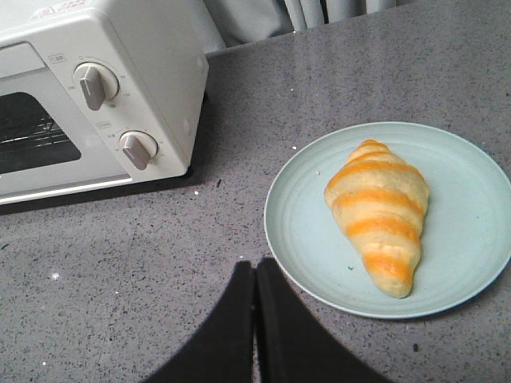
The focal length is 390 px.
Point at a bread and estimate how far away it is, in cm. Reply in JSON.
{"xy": [377, 195], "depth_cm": 31.0}
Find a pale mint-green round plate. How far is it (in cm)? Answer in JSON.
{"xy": [467, 229], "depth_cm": 31.8}
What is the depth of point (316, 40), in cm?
58.3
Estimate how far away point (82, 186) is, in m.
0.431
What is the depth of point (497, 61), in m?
0.448
